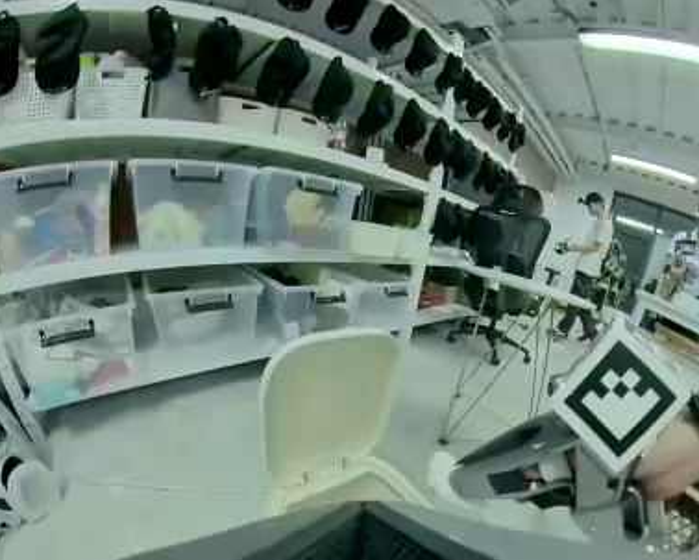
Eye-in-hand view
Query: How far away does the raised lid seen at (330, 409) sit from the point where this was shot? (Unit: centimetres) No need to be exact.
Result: 31 centimetres
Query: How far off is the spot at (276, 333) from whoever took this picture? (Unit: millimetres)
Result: 1219 millimetres
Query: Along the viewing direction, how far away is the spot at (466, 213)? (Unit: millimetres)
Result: 1861 millimetres
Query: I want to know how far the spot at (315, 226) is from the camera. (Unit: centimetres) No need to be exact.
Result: 121 centimetres
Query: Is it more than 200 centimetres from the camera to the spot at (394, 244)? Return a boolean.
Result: false
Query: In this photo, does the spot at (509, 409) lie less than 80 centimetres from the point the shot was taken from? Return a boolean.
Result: false
